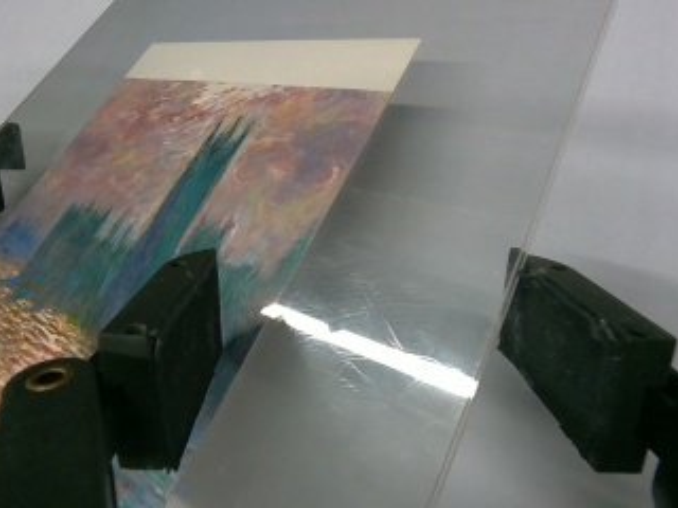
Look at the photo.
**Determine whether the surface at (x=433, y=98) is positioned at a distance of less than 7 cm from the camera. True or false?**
False

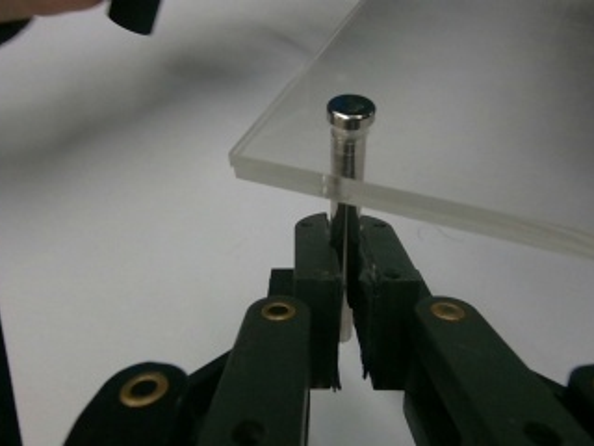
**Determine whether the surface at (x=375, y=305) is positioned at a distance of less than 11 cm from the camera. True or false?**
True

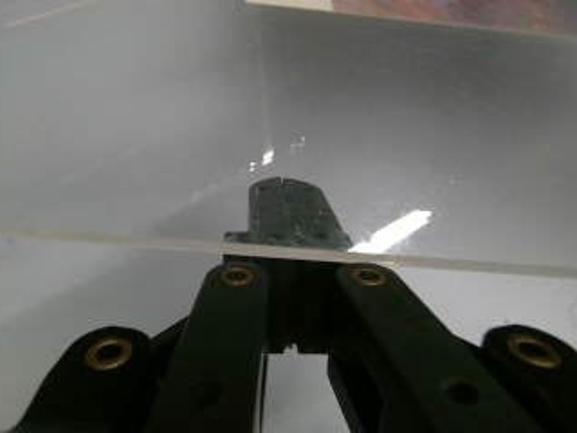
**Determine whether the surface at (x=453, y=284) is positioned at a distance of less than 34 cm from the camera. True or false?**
True

